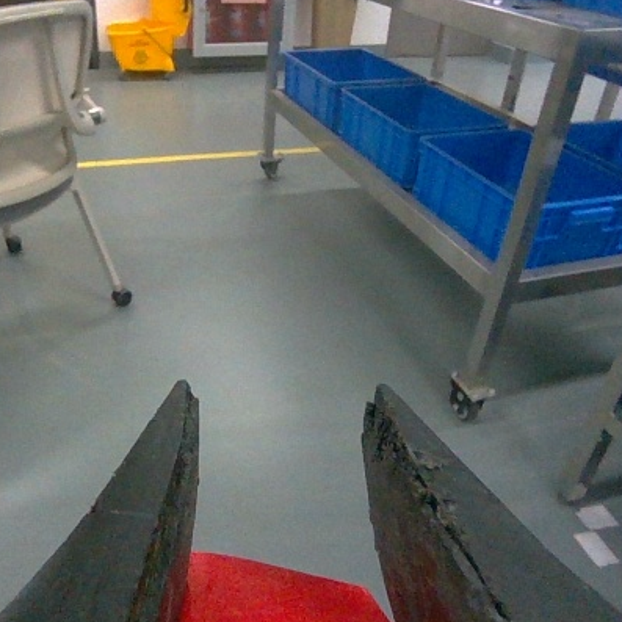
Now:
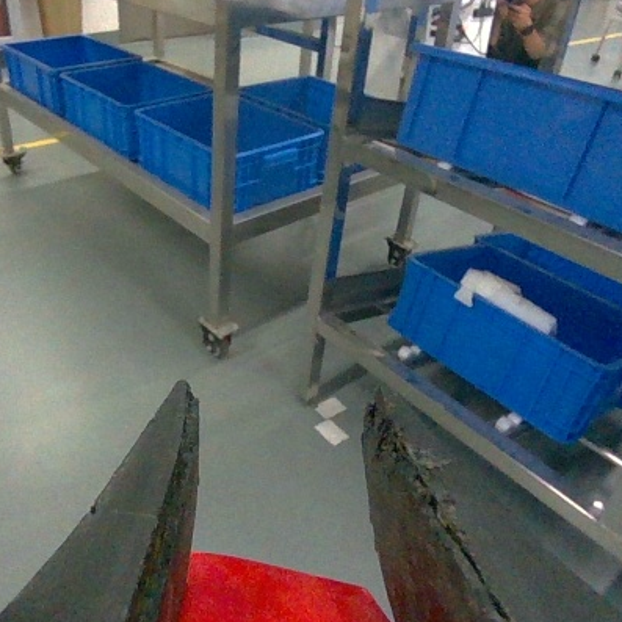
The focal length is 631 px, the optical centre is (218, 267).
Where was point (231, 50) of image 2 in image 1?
[570, 89]
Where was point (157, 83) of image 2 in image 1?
[439, 109]
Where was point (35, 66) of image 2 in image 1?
[315, 78]
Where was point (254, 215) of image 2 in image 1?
[545, 275]
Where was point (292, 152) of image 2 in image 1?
[606, 211]
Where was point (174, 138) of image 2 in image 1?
[463, 174]
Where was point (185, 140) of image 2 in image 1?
[477, 178]
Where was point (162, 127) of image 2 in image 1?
[450, 160]
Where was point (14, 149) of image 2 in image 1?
[274, 154]
